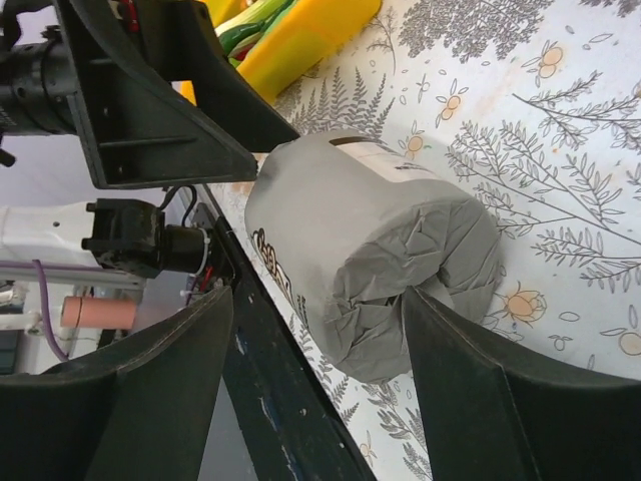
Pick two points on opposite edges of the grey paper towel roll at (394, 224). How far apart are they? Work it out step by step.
True size ~ 9.3 cm
Endpoints: (286, 296), (453, 185)
Size in the image = sqrt((453 - 286)**2 + (296 - 185)**2) = 201 px
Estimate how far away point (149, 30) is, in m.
0.229
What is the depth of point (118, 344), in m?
0.090
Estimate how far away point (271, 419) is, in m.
0.368
